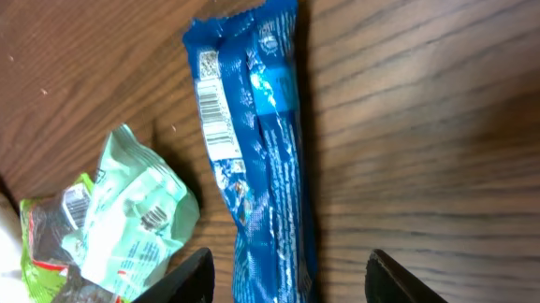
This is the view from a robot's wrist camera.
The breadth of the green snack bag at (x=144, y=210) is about 60 millimeters.
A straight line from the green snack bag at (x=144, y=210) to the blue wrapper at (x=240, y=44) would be 116 millimeters long.
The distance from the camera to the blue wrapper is 119 millimeters.
